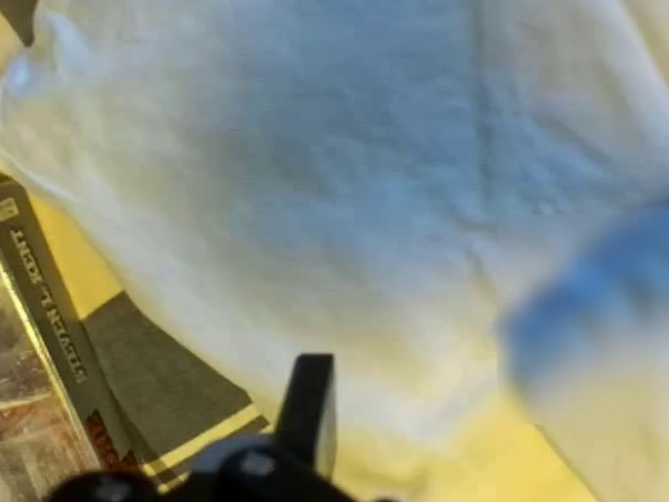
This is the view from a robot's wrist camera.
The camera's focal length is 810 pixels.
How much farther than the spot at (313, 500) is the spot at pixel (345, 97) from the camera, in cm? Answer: Roughly 10.8 cm.
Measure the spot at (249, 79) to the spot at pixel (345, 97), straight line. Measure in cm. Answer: Roughly 2.6 cm.
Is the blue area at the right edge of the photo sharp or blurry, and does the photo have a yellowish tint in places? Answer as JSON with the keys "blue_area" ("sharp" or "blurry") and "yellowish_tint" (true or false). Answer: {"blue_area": "blurry", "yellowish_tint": true}
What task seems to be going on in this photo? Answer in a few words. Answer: Possibly handling or moving a cloth
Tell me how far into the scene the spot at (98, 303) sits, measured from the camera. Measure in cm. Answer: Roughly 30.8 cm.
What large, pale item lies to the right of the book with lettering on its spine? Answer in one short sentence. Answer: A large piece of whitish, wrinkled fabric lies to the right of the book.
